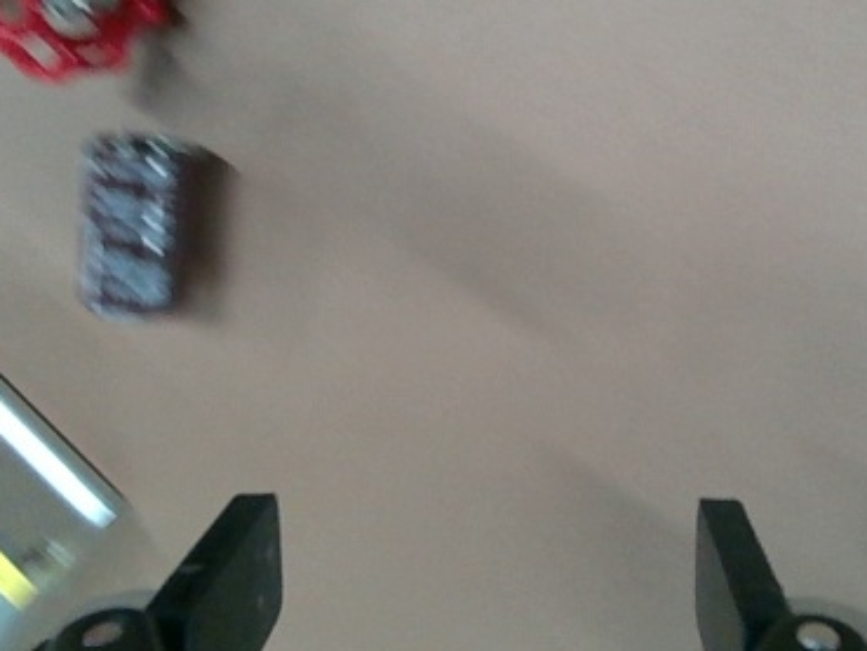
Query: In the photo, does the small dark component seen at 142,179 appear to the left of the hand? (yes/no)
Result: yes
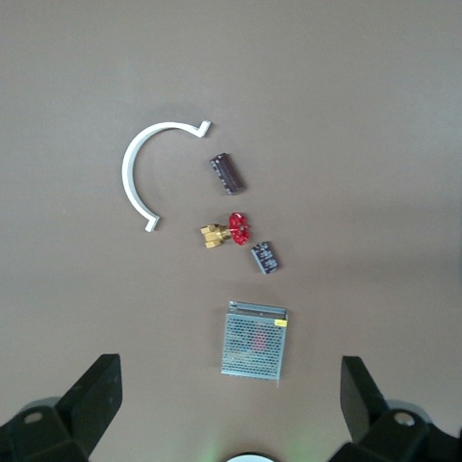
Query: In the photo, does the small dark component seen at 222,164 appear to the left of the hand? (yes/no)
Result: yes
